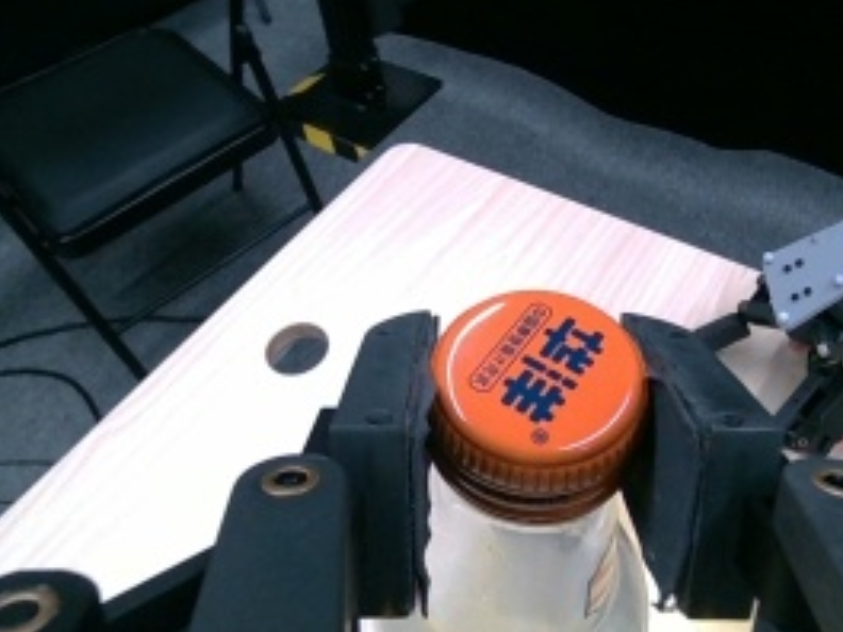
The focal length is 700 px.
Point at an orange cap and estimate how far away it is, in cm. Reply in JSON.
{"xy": [538, 362], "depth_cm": 9.0}
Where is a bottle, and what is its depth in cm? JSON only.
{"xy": [557, 585], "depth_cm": 10.3}
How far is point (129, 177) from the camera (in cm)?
103.8
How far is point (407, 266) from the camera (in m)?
0.588
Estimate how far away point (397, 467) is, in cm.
7.6
